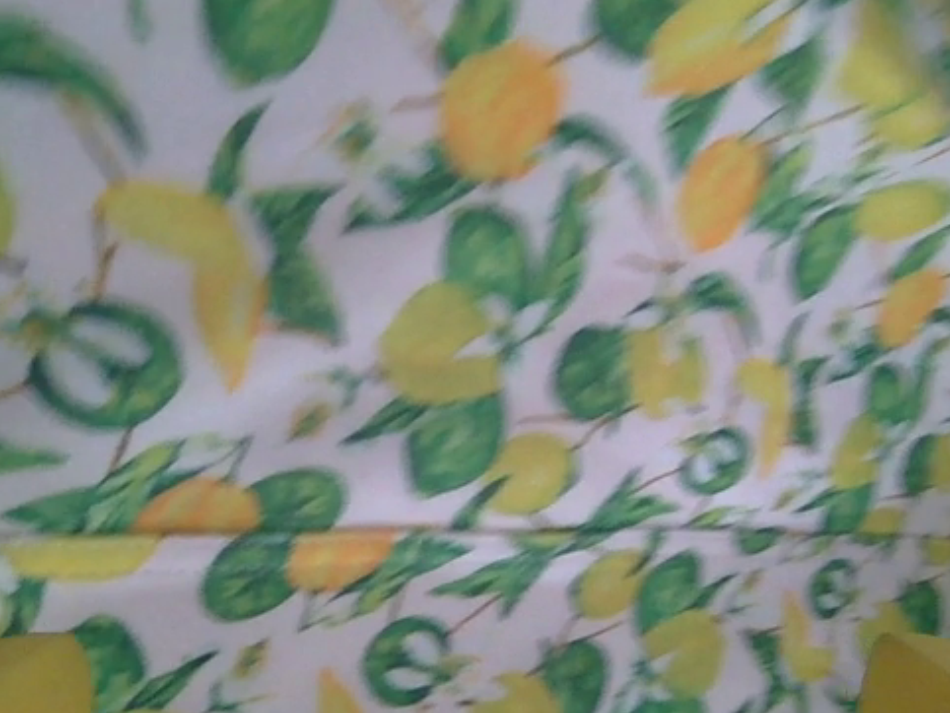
If the end effector travels 15 cm straight along where it's pointed, does it stop short of the cloth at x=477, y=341? Write 1 for yes and 0 for no.
Answer: 0
Does the direction the gripper faces take it within 2.8 cm of the cloth? Write 1 for yes and 0 for no.
Answer: 1
